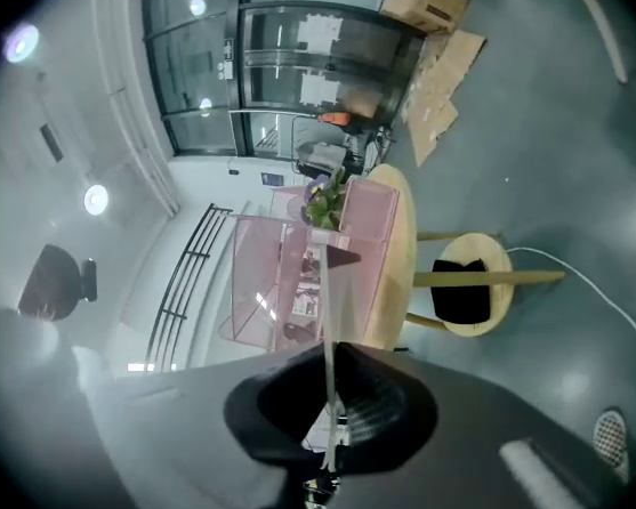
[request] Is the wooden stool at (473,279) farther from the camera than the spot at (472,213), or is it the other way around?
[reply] spot at (472,213)
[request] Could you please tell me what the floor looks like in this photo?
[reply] Smooth, grey and slightly shiny
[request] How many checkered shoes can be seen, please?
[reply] There is one checkered shoe in view.
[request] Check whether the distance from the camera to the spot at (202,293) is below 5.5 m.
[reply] Yes
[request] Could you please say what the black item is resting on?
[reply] The black item is on the seat of the wooden stool.
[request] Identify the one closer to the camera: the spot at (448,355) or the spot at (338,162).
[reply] spot at (448,355)
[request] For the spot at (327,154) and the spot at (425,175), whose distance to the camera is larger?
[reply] spot at (327,154)
